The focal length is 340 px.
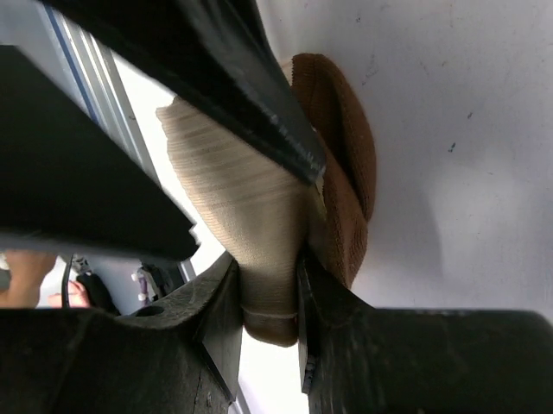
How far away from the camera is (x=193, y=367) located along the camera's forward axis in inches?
2.51

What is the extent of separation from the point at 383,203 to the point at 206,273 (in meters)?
0.065

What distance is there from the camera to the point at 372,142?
0.112 m

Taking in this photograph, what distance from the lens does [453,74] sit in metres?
0.089

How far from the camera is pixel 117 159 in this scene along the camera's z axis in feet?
0.287

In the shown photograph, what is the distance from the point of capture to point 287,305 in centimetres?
11.7

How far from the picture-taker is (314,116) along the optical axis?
0.117m

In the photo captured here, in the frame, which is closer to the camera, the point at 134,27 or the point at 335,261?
the point at 134,27

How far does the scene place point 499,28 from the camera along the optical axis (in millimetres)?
78

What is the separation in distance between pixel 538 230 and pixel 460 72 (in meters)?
0.046

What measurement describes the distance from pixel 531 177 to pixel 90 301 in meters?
0.734

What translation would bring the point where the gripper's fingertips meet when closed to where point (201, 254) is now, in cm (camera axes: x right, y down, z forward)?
(-5.7, 1.9, 10.8)

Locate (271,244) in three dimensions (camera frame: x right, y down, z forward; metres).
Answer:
(-0.004, 0.013, 0.113)

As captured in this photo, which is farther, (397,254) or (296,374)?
(296,374)

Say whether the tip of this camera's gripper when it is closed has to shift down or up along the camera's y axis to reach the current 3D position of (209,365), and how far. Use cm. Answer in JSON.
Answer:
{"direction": "down", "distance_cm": 1.8}

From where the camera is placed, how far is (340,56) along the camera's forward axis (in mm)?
110

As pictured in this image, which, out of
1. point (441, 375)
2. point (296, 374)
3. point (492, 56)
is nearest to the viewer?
point (441, 375)

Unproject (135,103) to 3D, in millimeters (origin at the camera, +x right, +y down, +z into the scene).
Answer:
(-104, -71, 237)

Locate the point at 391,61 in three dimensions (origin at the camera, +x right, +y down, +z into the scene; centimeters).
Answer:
(3.2, -4.2, 9.9)

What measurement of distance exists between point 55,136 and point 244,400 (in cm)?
32.4

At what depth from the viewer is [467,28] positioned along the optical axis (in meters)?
0.083

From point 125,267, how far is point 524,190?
47.6cm

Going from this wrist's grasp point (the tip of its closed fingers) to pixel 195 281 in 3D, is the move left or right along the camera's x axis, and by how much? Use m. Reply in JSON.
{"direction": "left", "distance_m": 0.020}

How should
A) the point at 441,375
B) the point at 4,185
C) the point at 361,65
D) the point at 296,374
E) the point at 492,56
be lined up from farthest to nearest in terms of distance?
the point at 296,374 > the point at 361,65 > the point at 492,56 > the point at 4,185 > the point at 441,375

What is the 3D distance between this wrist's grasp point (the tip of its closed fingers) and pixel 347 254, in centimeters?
4.5

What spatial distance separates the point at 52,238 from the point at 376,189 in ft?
0.316

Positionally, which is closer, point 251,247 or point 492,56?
point 492,56
